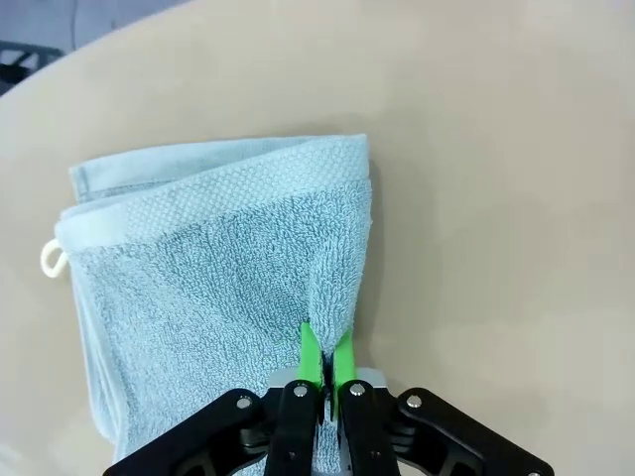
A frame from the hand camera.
Query: What's the straight distance from the blue towel located at x=198, y=268 over to the spot at pixel x=537, y=346? Give it in centimetres. Number only.
Result: 16.3
Query: If I'm looking through this camera, how far away is the blue towel located at x=198, y=268? Give it in centimetres. Number only.
Result: 14.5
Query: Measure the spot at pixel x=318, y=14 to the spot at pixel x=513, y=52, straight line. Give it in centimetres. Number only.
Result: 9.4
